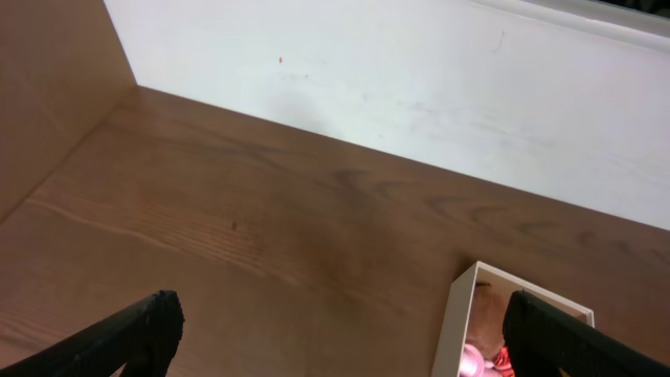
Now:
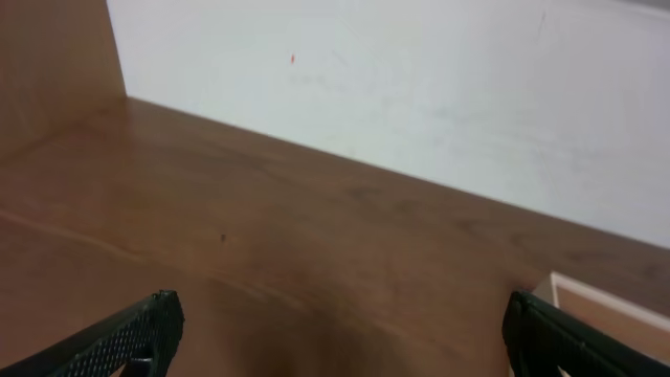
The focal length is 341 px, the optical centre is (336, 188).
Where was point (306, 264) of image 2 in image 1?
[297, 246]
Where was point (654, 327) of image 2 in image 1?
[547, 299]
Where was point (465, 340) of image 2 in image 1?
[414, 303]
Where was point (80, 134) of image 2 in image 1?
[106, 132]
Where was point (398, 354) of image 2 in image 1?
[362, 314]
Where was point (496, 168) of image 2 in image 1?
[465, 151]
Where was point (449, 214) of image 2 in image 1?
[421, 192]
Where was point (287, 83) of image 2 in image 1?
[278, 79]
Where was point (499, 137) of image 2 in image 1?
[467, 128]
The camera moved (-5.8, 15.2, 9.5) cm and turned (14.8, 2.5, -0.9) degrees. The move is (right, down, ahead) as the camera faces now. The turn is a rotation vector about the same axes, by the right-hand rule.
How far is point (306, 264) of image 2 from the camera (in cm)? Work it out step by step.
Same point in image 1: (297, 246)
Lens distortion: small
Corrected for the turn = (297, 246) rotated by (-14.8, -2.5, 0.9) degrees = (276, 343)
Shift in y = 343 - 264 = 79 px
Pixels from centre = 343 - 188 = 155 px
Depth = (focal length * move down - pixels from centre * move ahead) / shift = (341 * 15.2 - 155 * 9.5) / 79 = (5183.2 - 1472.5) / 79 = 3710.7 / 79 = 47.0 cm
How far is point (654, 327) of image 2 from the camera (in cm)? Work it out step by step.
Same point in image 1: (547, 299)
Lens distortion: small
Corrected for the turn = (547, 299) rotated by (-14.8, -2.5, 0.9) degrees = (550, 407)
Shift in x = 550 - 654 = -104 px
Pixels from centre = 550 - 336 = 214 px
Depth = (focal length * move right - pixels from centre * move ahead) / shift = (341 * (-5.8) - 214 * 9.5) / (-104) = (-1977.8 - 2033) / (-104) = -4010.8 / (-104) = 38.6 cm
